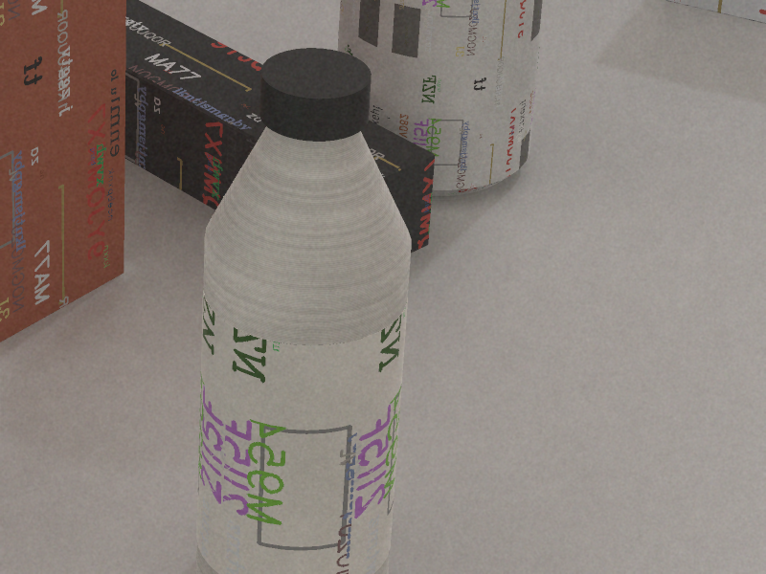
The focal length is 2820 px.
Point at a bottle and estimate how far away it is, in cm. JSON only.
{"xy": [303, 337], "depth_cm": 77.5}
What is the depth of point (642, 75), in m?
1.153
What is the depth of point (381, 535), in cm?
82.9
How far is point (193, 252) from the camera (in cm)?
101.4
